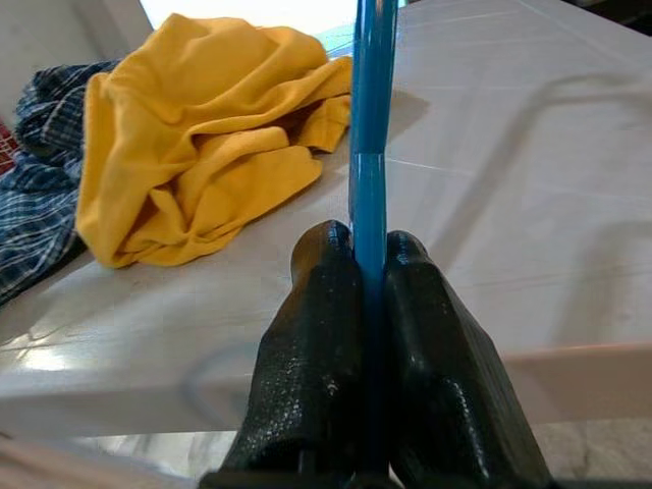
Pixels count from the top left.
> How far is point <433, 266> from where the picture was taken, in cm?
approx. 7.6cm
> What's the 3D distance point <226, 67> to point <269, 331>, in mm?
approx. 246mm
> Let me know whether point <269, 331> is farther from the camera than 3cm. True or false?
true
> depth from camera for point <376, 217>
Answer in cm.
approx. 8.3cm
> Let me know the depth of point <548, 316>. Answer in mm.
approx. 134mm
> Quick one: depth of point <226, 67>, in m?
approx. 0.269m
